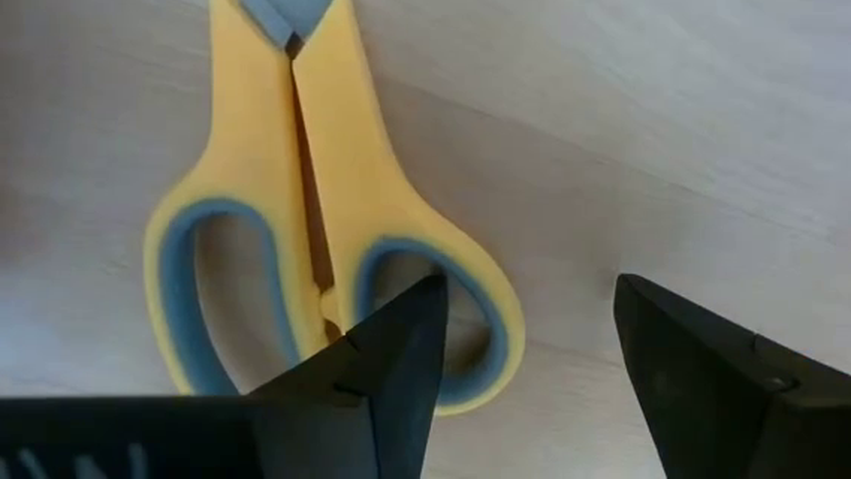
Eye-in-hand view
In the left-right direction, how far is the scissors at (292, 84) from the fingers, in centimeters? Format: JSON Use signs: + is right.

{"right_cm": -4.5}

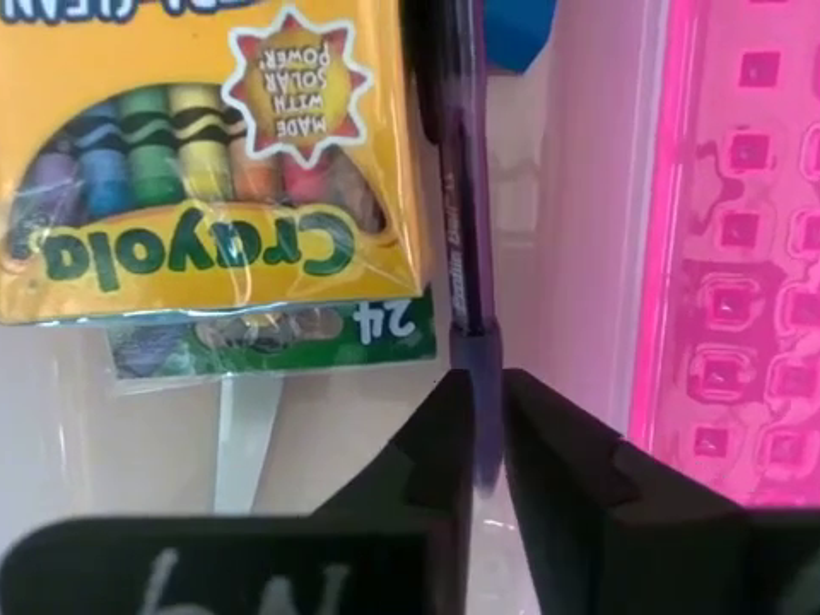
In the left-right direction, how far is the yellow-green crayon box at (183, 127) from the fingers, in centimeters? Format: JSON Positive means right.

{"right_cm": -4.8}

